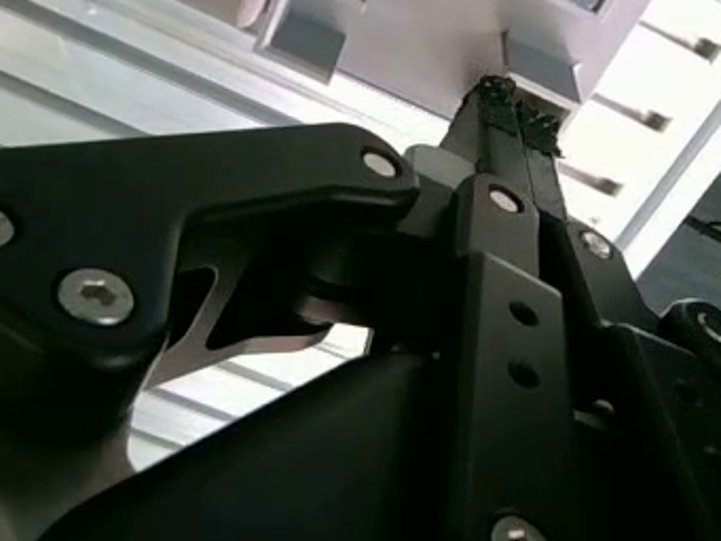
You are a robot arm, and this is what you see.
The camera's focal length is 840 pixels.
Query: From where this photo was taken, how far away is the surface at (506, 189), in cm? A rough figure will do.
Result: 12 centimetres
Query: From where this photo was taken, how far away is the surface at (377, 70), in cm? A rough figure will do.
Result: 37 centimetres
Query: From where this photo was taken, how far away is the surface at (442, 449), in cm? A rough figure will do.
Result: 8 centimetres
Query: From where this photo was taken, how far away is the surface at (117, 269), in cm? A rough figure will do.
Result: 8 centimetres
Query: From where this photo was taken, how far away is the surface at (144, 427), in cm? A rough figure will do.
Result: 53 centimetres
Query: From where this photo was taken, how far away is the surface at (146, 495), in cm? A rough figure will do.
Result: 6 centimetres
